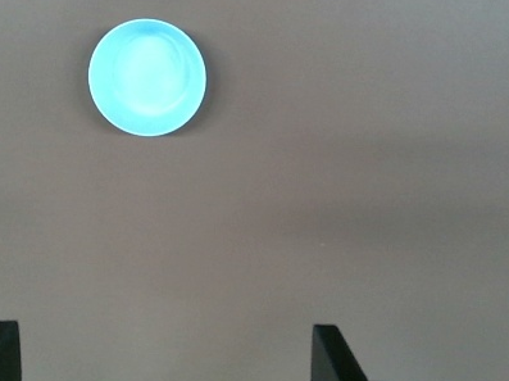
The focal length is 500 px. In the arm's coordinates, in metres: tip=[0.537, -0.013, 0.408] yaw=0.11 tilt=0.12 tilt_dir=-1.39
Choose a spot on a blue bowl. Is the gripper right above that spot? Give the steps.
Blue bowl: at (149, 77)
Spot straight below the gripper: (186, 121)
Error right in the image ≈ -0.040 m
Error up in the image ≈ 0.050 m
Image right, in the arm's axes = (cos(yaw), sin(yaw)) = (cos(0.11), sin(0.11)) = (0.994, 0.110)
Image up, in the arm's axes = (-sin(yaw), cos(yaw)) = (-0.110, 0.994)
Move = error right * image right + error up * image up = -0.040 * (0.994, 0.110) + 0.050 * (-0.110, 0.994) = (-0.045, 0.045) m
New position = tip + move = (0.537, -0.013) + (-0.045, 0.045) = (0.492, 0.032) m
Distance to move = sqrt((-0.045)^2 + 0.045^2) = 0.064 m
Lined up (within 0.02 m)? 0.064 >= 0.02, so no
